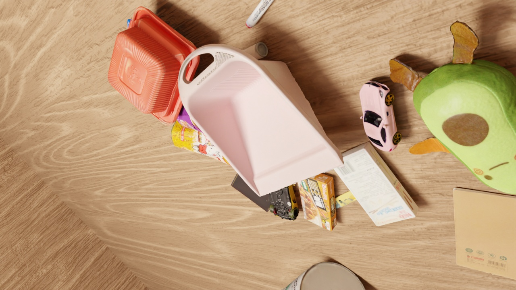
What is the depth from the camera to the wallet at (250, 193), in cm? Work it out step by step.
Edge pixels: (233, 178), (270, 205)
Actual size parallel to the image plane ≈ 11.6 cm
Size in the image = √((270 - 233)² + (205 - 178)²) = 46 px
Focal length ≈ 370 px
Depth = focal length · actual size / size in the image = 370 · 11.6 / 46 = 93.3 cm
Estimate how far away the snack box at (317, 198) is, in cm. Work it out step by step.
Edge pixels: (323, 173), (328, 230)
Actual size parallel to the image plane ≈ 12.5 cm
Size in the image = √((328 - 323)² + (230 - 173)²) = 57 px
Depth = focal length · actual size / size in the image = 370 · 12.5 / 57 = 81.1 cm
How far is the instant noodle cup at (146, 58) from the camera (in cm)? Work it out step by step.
Edge pixels: (112, 53), (182, 104)
Actual size parallel to the image plane ≈ 16.3 cm
Size in the image = √((182 - 112)² + (104 - 53)²) = 87 px
Depth = focal length · actual size / size in the image = 370 · 16.3 / 87 = 69.3 cm
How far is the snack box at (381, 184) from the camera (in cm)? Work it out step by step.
Edge pixels: (347, 150), (400, 221)
Actual size parallel to the image plane ≈ 16.1 cm
Size in the image = √((400 - 347)² + (221 - 150)²) = 89 px
Depth = focal length · actual size / size in the image = 370 · 16.1 / 89 = 66.9 cm
